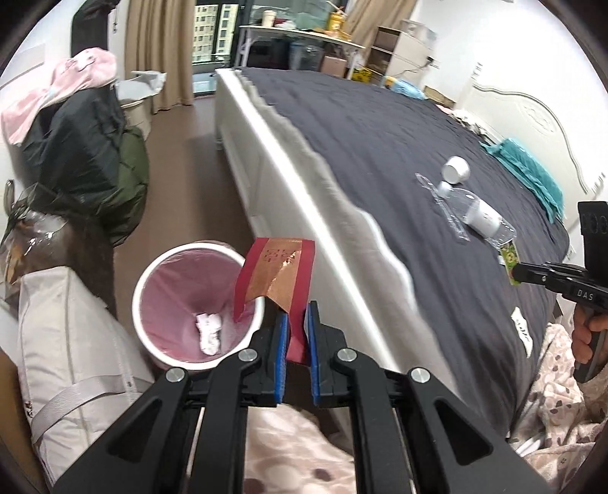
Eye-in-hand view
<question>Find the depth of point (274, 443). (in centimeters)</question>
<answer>Point (274, 443) lies at roughly 15.0cm from the camera.</answer>
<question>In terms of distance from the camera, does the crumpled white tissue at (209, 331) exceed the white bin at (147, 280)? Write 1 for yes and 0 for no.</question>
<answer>1</answer>
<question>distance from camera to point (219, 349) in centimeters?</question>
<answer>Point (219, 349) sits 53.1cm from the camera.</answer>
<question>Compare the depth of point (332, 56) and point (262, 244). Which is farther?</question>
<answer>Of point (332, 56) and point (262, 244), the one sitting further away is point (332, 56).</answer>
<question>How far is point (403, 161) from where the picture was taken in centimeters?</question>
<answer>The scene depth at point (403, 161) is 47.3cm.</answer>
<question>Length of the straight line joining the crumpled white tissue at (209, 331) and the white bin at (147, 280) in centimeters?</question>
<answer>Measured in 3D, the distance from the crumpled white tissue at (209, 331) to the white bin at (147, 280) is 23.4cm.</answer>
